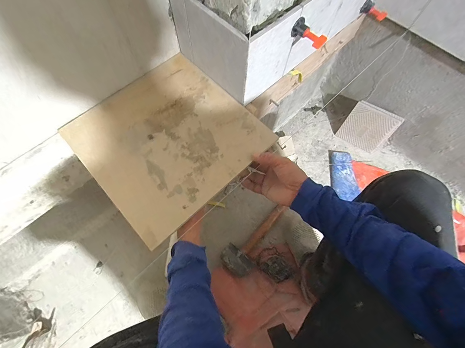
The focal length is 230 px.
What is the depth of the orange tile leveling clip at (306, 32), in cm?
38.9
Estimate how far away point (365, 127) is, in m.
0.797
